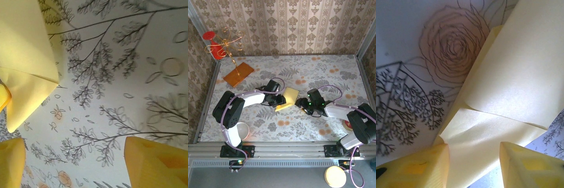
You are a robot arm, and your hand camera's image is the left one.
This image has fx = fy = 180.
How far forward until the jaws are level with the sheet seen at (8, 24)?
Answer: 8.1 centimetres from the fingertips.
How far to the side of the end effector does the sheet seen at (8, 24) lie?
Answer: Roughly 5.4 centimetres to the left for the sheet seen at (8, 24).
